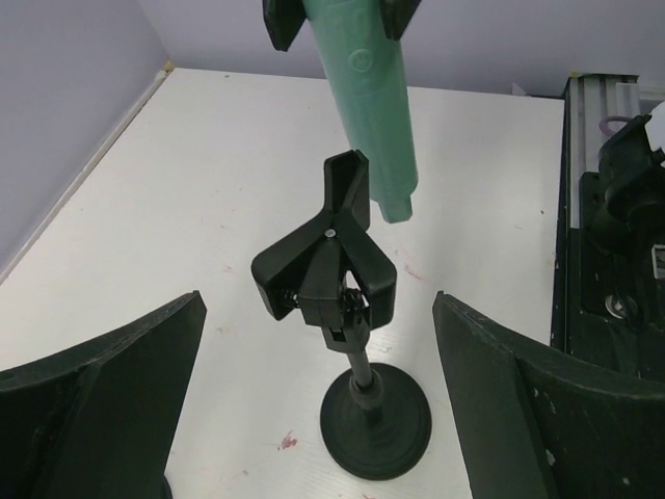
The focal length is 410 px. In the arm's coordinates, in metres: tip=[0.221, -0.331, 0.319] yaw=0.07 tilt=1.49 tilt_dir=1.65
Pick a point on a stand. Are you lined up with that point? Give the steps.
Stand: at (381, 439)
Going straight down, the gripper lands at: (317, 305)
Gap right in the picture ~ 0.008 m
Gap up in the picture ~ 0.007 m (as if seen from straight overhead; perspective puts the point's pixel below the landing spot)
Picture right, in the arm's axes = (cos(yaw), sin(yaw)) = (cos(0.07), sin(0.07)) = (0.998, 0.070)
Picture up, in the arm's axes = (-sin(yaw), cos(yaw)) = (-0.070, 0.998)
Move = gap right * picture right + gap up * picture up = 0.008 * (0.998, 0.070) + 0.007 * (-0.070, 0.998) = (0.007, 0.008) m
Target = tip + move = (0.221, -0.331) + (0.007, 0.008) = (0.228, -0.323) m
Distance to move = sqrt(0.007**2 + 0.008**2) = 0.011 m
Lined up (within 0.02 m)? 0.011 < 0.02, so yes
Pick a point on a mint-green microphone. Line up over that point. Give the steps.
Mint-green microphone: at (358, 33)
Going straight down, the gripper lands at: (317, 305)
Gap right in the picture ~ 0.024 m
Gap up in the picture ~ 0.079 m
Picture right, in the arm's axes = (cos(yaw), sin(yaw)) = (cos(0.07), sin(0.07)) = (0.998, 0.070)
Picture up, in the arm's axes = (-sin(yaw), cos(yaw)) = (-0.070, 0.998)
Move = gap right * picture right + gap up * picture up = 0.024 * (0.998, 0.070) + 0.079 * (-0.070, 0.998) = (0.018, 0.081) m
Target = tip + move = (0.221, -0.331) + (0.018, 0.081) = (0.239, -0.250) m
Distance to move = sqrt(0.018**2 + 0.081**2) = 0.083 m
Already lined up (within 0.02 m)? 0.083 >= 0.02, so no
